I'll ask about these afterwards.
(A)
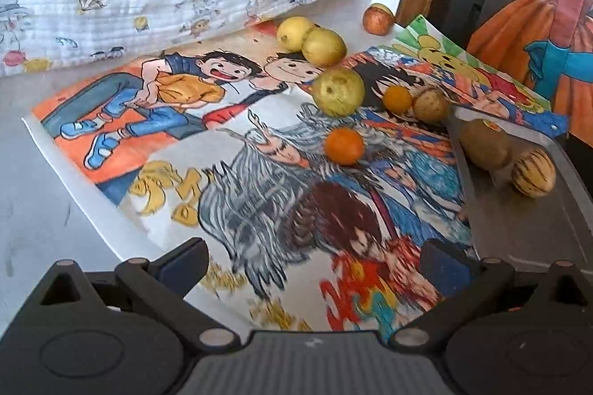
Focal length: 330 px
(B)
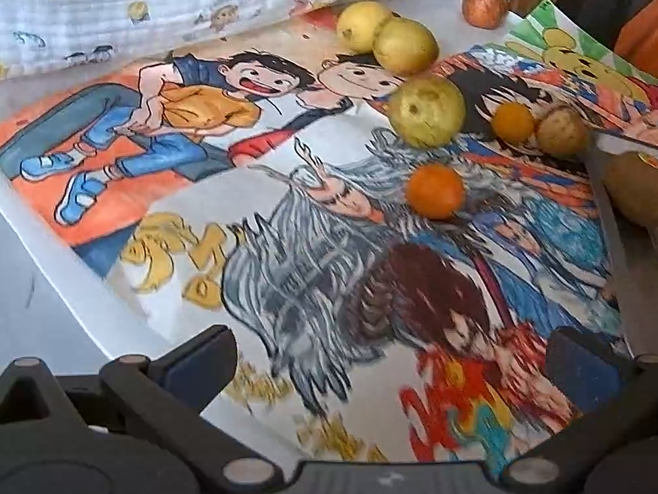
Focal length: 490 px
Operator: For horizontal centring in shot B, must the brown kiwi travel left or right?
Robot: left
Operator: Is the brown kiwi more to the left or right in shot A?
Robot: right
